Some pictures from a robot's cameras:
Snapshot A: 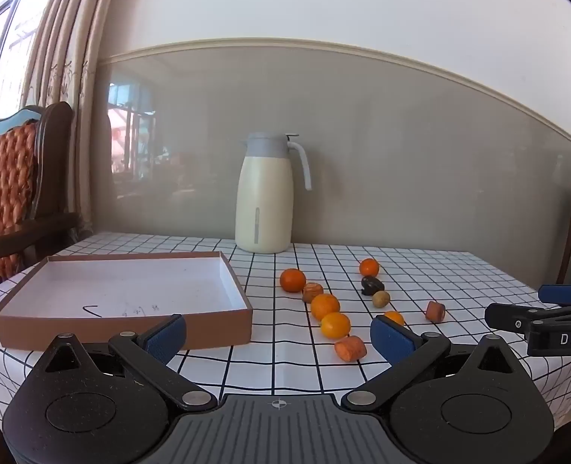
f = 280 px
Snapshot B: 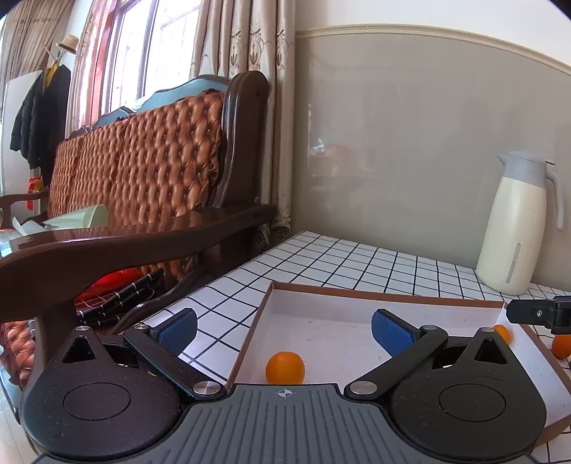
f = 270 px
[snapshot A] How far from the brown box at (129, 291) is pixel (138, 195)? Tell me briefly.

About 17.4 in.

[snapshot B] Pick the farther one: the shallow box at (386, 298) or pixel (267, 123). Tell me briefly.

Pixel (267, 123), it's more distant.

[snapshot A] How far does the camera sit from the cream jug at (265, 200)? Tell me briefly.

About 23.9 in.

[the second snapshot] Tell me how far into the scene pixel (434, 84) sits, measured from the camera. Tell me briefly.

The depth is 18.1 in.

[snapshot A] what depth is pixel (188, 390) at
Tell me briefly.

It's 2.3 in away.

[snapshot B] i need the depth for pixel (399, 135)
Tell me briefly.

Close to 21.2 in.

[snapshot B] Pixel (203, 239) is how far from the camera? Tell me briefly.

The camera is 17.4 in from pixel (203, 239).

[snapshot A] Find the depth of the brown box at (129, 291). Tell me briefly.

15.2 in.

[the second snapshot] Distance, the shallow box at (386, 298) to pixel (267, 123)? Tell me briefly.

Around 20.3 in, point to point.

